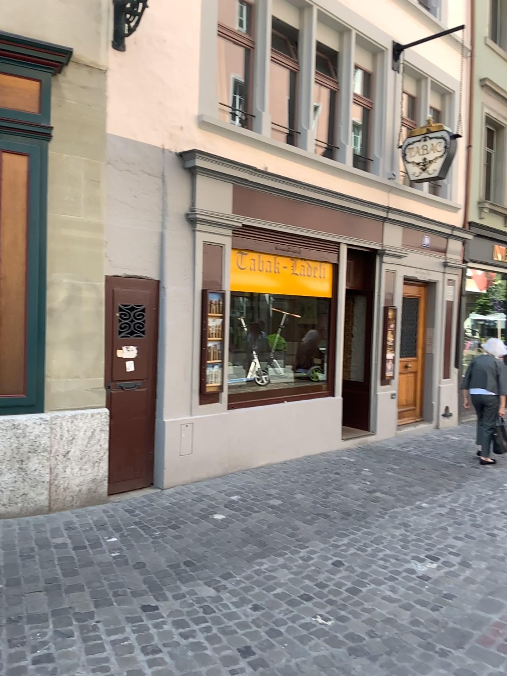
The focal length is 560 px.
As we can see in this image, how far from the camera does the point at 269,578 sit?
3.51 m

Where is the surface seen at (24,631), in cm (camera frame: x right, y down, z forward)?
(-116, 148, 283)

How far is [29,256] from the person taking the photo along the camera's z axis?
170 inches

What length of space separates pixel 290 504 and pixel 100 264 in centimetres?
261

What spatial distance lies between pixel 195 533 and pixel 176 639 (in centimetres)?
131

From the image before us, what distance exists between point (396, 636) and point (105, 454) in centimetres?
271

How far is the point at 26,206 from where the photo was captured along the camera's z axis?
428cm

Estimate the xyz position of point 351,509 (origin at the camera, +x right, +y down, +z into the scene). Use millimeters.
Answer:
(827, 1486, 4824)

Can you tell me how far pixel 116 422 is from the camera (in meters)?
4.88

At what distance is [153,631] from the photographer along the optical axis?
2.88 metres

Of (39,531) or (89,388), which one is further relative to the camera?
(89,388)

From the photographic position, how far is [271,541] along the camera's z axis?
4078 mm

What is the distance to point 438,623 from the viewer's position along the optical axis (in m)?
3.11

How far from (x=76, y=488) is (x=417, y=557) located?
105 inches

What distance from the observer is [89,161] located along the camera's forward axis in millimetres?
4609

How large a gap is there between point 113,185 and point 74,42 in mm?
1126

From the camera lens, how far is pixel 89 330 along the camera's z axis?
466 centimetres

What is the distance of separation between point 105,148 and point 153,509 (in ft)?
9.92

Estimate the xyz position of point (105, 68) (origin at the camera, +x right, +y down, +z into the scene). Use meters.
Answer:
(-1.24, -2.22, 4.68)
